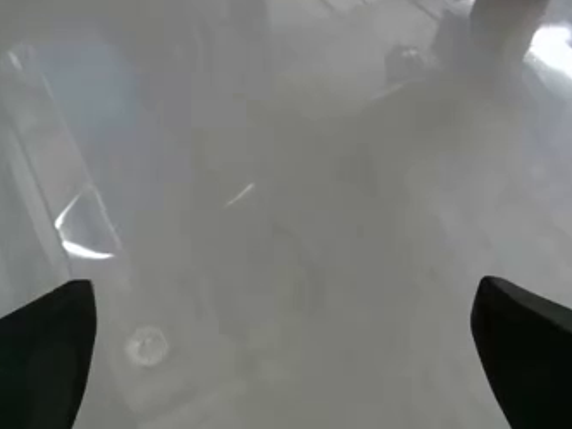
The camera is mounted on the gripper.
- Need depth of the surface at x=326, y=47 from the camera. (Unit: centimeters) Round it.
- Approx. 29 centimeters.
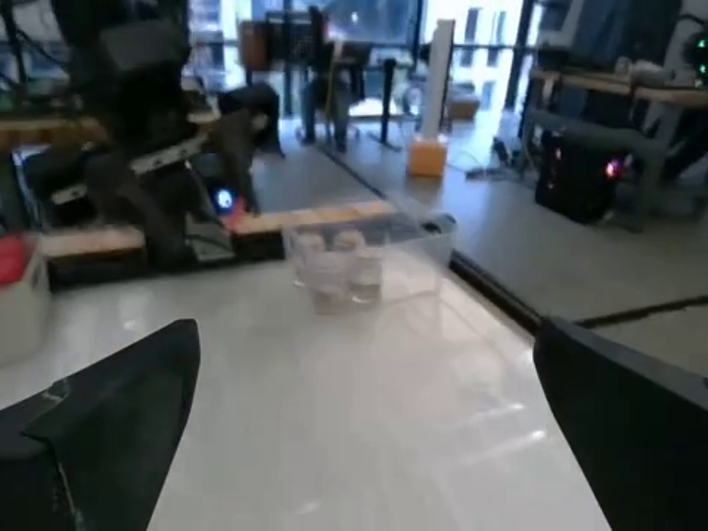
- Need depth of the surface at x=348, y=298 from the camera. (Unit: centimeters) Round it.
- Approx. 57 centimeters.
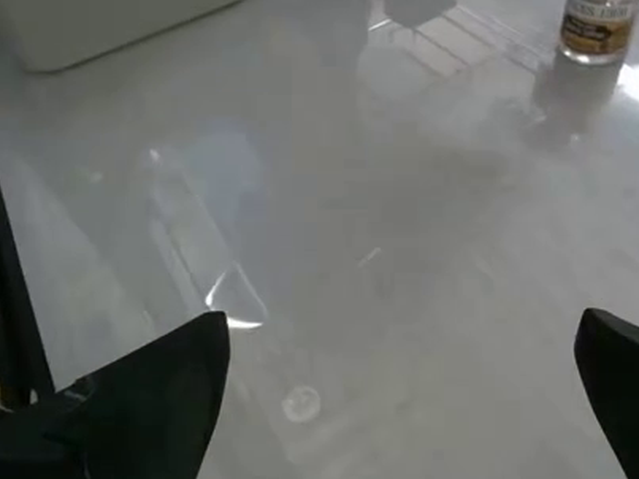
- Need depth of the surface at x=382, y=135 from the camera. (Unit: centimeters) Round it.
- Approx. 29 centimeters.
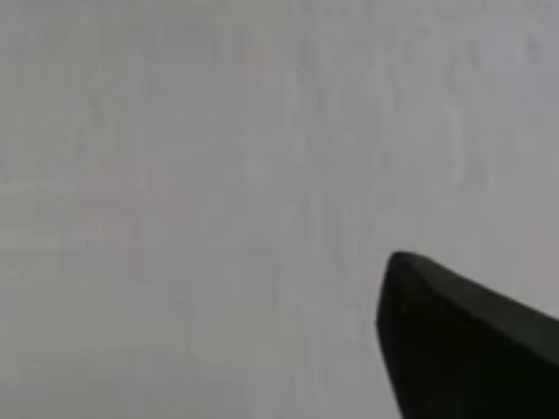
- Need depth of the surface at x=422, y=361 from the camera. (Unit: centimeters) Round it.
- Approx. 10 centimeters.
